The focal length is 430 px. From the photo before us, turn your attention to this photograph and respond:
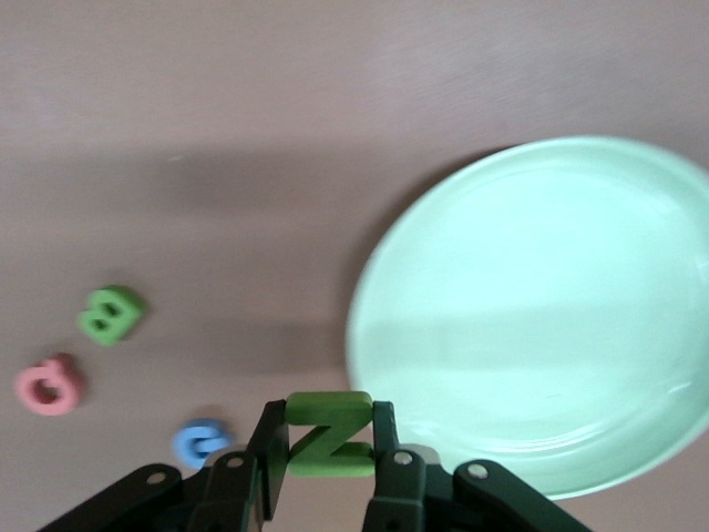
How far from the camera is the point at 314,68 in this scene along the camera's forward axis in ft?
0.650

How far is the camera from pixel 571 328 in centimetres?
23.3

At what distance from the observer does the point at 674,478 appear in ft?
0.874

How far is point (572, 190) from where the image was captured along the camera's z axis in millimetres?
209

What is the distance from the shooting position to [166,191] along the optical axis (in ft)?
0.708

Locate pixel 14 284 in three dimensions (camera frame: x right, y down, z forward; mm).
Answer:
(-187, 9, 232)

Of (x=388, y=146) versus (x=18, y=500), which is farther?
(x=18, y=500)

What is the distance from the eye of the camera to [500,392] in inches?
9.63

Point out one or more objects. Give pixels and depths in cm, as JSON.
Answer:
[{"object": "pale green plate", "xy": [532, 321], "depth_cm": 23.2}]

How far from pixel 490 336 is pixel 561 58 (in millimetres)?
141

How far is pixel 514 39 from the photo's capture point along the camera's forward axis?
0.193 meters

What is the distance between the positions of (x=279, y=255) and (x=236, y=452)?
0.121 meters

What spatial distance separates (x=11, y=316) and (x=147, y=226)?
0.100m

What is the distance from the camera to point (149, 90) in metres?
0.201

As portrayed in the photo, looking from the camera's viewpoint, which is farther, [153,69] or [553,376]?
[553,376]

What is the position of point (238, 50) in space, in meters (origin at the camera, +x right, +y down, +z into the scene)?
(-0.054, -0.100, 0.196)

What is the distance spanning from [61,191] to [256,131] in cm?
10.6
